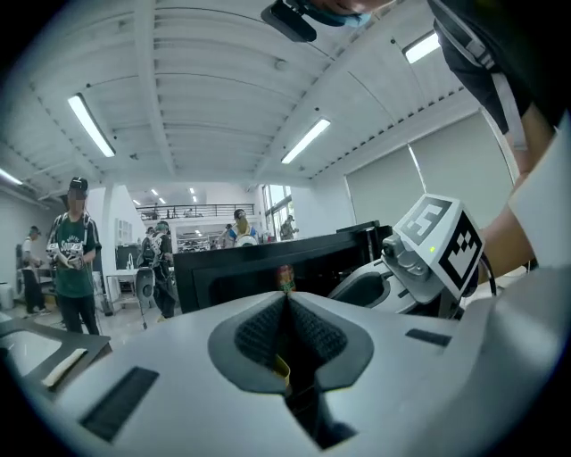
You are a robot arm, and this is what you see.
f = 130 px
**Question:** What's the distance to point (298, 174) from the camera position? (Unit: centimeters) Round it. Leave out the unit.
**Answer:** 454

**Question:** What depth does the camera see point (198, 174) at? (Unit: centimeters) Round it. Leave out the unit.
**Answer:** 309

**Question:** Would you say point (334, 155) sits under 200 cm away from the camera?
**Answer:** no

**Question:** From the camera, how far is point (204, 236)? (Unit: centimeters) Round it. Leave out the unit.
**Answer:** 450

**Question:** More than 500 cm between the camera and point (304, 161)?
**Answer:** no

